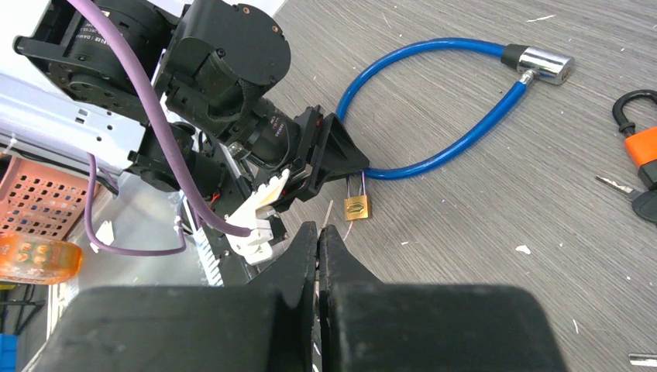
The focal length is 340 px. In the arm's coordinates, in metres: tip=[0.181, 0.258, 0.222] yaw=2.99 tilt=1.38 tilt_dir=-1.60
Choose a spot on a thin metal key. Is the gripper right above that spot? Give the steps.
Thin metal key: pixel (644, 199)
Where the gripper would land: (442, 295)
Offset right in the image ≈ 0.158 m
Offset up in the image ≈ 0.050 m
Image right, in the arm's axes = (cos(yaw), sin(yaw)) = (cos(2.99), sin(2.99)) = (-0.989, 0.151)
Image up, in the arm's axes = (-sin(yaw), cos(yaw)) = (-0.151, -0.989)
Move = offset right × image right + offset up × image up = 0.158 × (-0.989, 0.151) + 0.050 × (-0.151, -0.989) = (-0.164, -0.026) m
New position = tip + move = (0.181, 0.258) + (-0.164, -0.026) = (0.017, 0.232) m
Distance to move = √((-0.164)² + (-0.026)²) = 0.166 m
Lined up (within 0.02 m)? 0.166 ≥ 0.02, so no
